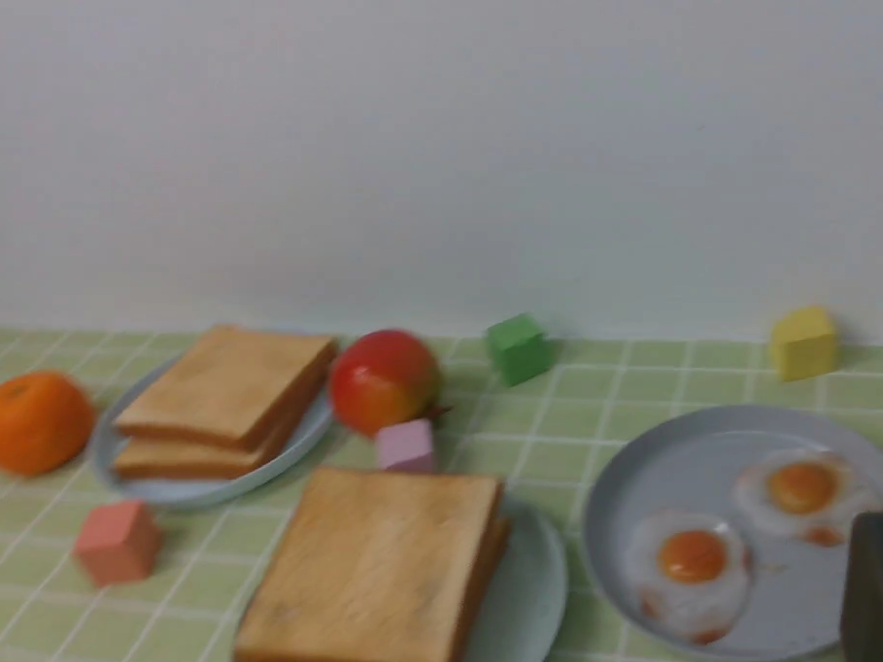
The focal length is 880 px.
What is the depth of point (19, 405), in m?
0.643
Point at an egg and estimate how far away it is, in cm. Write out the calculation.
Position in the image: (686, 556)
Endpoints: (626, 547), (747, 598)
Span in pixels = √((747 − 626)² + (598 − 547)²) = 131 px
Actual span ≈ 7.4 cm
Depth = focal length × actual span ÷ span in pixels = 880 × 7.4 ÷ 131 = 49.7 cm
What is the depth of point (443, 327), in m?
0.730
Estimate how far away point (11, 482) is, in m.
0.670
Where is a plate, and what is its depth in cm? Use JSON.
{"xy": [517, 624], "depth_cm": 49.1}
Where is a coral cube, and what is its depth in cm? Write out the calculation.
Position in the image: (119, 537)
Endpoints: (109, 503), (124, 581)
Span in pixels = √((124 − 109)² + (581 − 503)²) = 79 px
Actual span ≈ 5.1 cm
Depth = focal length × actual span ÷ span in pixels = 880 × 5.1 ÷ 79 = 56.8 cm
